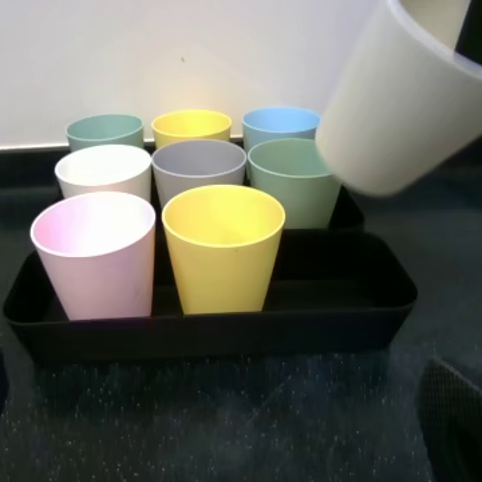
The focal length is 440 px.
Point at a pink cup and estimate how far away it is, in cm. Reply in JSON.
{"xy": [94, 255], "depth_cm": 23.7}
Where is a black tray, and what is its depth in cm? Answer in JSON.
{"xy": [212, 328], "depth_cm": 26.2}
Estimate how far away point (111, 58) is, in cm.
43.8
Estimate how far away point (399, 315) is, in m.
0.254
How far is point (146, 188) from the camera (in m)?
0.345
